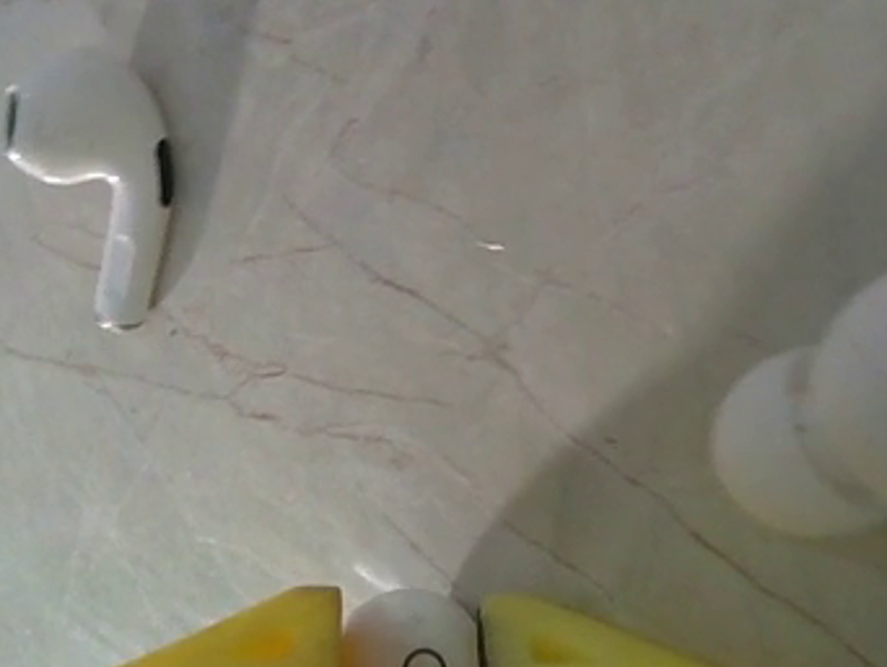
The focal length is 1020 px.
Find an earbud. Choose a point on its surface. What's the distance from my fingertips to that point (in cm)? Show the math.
Where the fingertips would meet: at (413, 647), depth: about 9.3 cm
Earbud: at (84, 123), depth: about 10.9 cm
Ahead = object depth - fingertip depth = 10.9 - 9.3 = 1.6 cm
Right of the fingertips: about -3.5 cm
Down from the fingertips: about -5.0 cm
Distance = sqrt(ahead^2 + right^2 + down^2) = sqrt(1.6^2 + (-3.5)^2 + (-5.0)^2) = 6.3 cm
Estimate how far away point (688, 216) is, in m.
0.077
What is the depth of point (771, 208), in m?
0.073
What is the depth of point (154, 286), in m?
0.121
